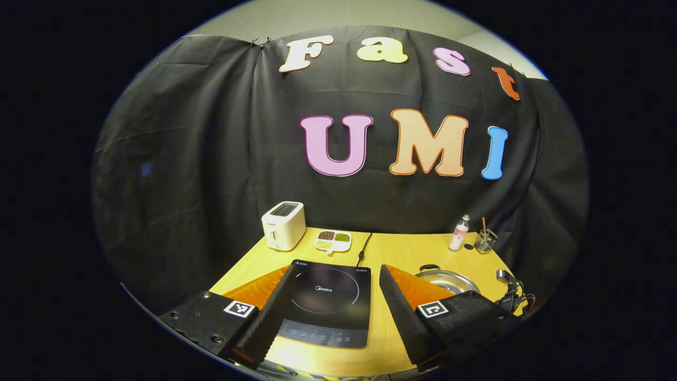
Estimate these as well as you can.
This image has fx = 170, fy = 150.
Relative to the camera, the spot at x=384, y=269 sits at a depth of 137 millimeters.
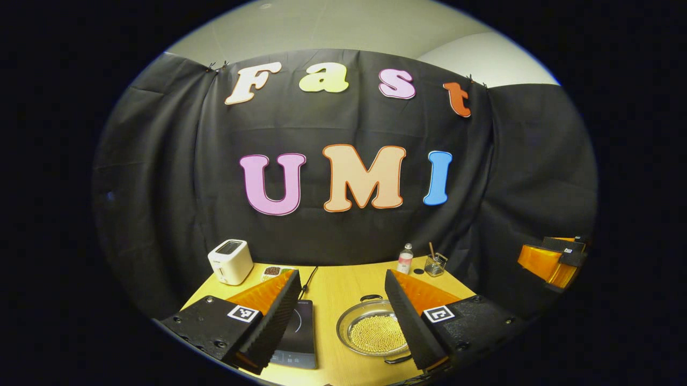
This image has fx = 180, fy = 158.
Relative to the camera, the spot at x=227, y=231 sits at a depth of 677 millimeters.
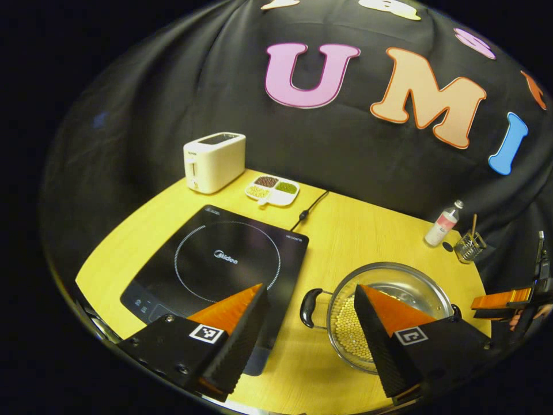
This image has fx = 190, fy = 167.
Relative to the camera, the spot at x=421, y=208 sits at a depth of 493 millimeters.
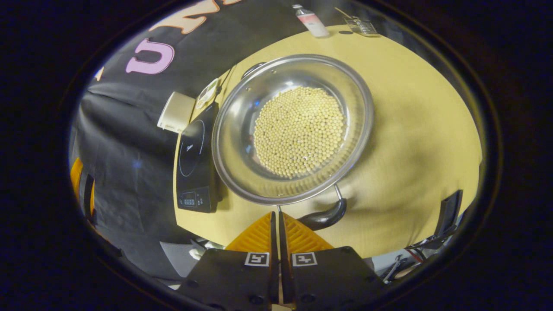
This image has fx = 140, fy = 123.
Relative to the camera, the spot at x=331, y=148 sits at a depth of 202 millimeters.
